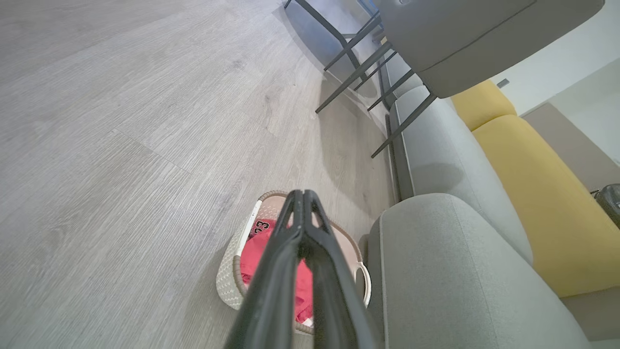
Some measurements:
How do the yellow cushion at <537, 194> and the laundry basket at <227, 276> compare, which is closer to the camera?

laundry basket

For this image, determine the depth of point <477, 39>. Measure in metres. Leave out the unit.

0.768

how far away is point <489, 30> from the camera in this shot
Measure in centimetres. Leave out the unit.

73.7

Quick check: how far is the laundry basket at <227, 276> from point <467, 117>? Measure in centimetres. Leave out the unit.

217.6

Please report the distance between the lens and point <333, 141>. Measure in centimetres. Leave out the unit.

106.0

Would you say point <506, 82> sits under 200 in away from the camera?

yep

